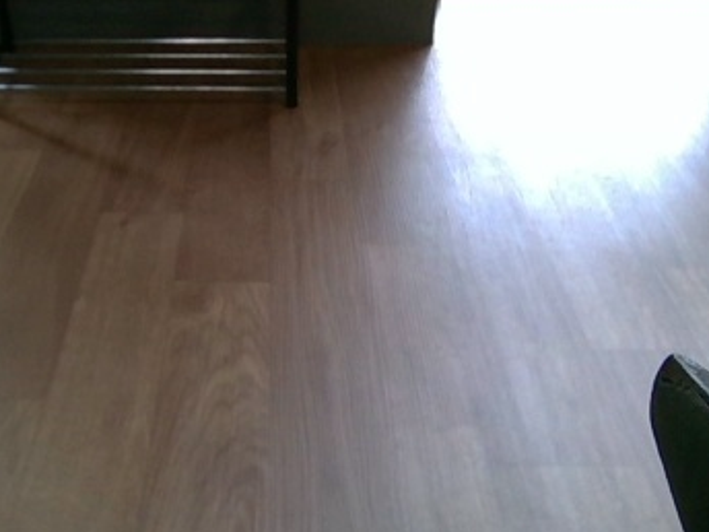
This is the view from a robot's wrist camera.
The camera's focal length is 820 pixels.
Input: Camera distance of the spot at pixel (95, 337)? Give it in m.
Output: 0.840 m
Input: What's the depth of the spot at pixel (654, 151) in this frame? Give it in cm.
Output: 119.4 cm
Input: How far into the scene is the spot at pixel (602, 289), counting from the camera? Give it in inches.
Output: 37.8 in
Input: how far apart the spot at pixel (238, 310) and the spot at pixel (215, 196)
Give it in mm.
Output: 215 mm
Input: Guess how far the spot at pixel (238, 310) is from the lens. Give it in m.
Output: 0.892 m
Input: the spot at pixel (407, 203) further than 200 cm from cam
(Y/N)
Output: N
